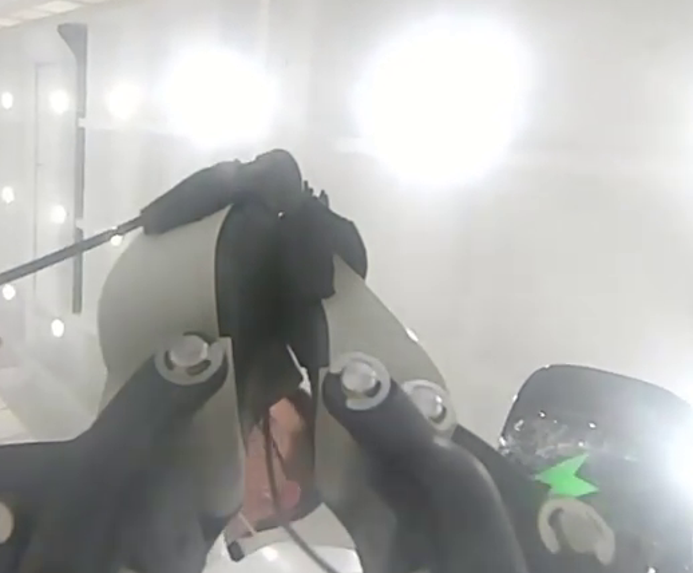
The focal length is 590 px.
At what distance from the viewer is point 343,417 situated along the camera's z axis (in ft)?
0.313

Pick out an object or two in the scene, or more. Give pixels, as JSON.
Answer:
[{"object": "zip tie", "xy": [3, 287]}]

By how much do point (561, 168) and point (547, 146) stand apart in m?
0.111

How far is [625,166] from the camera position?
96.64 inches

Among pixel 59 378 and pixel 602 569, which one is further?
pixel 59 378

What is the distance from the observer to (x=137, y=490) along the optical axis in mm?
78

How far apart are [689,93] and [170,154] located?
3493 millimetres

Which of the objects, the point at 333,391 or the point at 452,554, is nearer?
the point at 452,554

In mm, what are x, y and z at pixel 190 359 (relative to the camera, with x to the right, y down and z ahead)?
(-26, 11, 97)

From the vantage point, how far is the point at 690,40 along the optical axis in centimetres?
224.9

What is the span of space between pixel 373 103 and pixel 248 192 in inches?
123.44

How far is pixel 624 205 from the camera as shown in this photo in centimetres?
249.2

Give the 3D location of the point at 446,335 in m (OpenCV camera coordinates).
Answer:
(0.507, 0.235, 3.329)

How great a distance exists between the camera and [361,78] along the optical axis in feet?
10.445

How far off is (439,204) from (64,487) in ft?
10.405

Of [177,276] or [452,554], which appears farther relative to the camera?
[177,276]

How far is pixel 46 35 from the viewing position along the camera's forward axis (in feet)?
17.844

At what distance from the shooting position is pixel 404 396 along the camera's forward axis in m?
0.097
